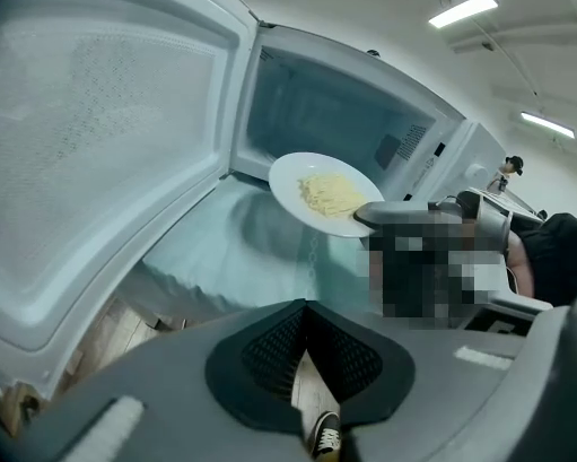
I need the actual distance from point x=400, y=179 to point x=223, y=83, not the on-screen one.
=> approx 298 mm
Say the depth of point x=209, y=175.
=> 227 mm.
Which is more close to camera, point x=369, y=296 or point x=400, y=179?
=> It looks like point x=369, y=296 is nearer.
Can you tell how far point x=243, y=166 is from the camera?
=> It's about 280 mm away.
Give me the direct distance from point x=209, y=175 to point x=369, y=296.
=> 273 mm or so.
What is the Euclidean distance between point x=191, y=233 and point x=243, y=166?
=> They're about 149 mm apart.
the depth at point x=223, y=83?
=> I'd say 160 mm.
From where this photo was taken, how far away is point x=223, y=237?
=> Close to 202 mm.
